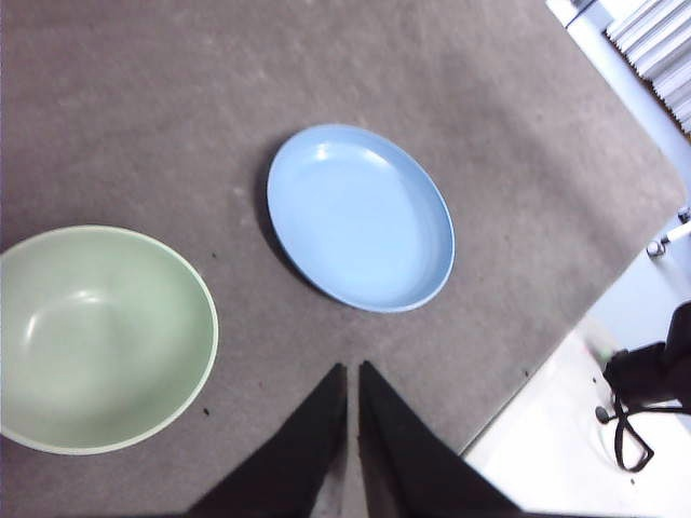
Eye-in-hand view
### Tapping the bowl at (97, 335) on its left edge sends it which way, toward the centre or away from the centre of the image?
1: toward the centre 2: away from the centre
1

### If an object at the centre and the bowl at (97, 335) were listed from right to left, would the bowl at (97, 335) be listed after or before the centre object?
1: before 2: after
2

